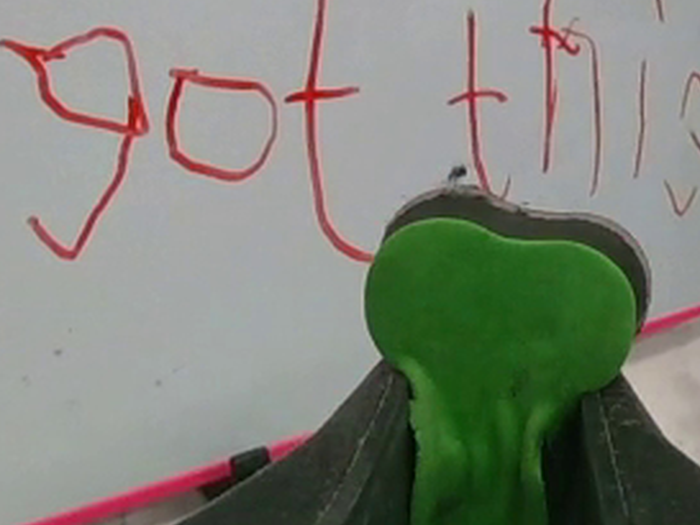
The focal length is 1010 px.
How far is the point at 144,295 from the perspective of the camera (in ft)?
1.11

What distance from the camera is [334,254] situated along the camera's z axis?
372mm

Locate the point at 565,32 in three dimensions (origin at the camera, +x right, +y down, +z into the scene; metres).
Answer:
(0.090, -0.097, 0.414)

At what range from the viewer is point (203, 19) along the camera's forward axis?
0.33 metres

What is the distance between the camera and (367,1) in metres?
0.36

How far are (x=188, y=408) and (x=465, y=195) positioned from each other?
0.770ft

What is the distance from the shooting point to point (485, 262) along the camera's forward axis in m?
0.12

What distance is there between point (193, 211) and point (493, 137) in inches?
5.03

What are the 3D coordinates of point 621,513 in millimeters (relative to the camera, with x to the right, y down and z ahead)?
(25, 23, 90)

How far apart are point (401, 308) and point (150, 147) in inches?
8.56

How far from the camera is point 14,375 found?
32.0cm

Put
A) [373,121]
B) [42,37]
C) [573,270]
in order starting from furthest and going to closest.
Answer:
[373,121] > [42,37] > [573,270]

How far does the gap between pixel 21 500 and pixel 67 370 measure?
42 mm

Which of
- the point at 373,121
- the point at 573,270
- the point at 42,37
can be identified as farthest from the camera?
the point at 373,121

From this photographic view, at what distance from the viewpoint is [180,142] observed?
0.34 m

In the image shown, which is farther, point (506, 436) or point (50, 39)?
point (50, 39)

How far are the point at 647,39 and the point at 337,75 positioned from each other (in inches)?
6.45

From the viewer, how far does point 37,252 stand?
318 millimetres

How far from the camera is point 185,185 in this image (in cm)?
33.8

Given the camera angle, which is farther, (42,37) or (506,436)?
(42,37)

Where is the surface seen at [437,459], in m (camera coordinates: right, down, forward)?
(0.011, 0.025, 0.126)

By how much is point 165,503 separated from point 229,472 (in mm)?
26

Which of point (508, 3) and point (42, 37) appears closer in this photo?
point (42, 37)
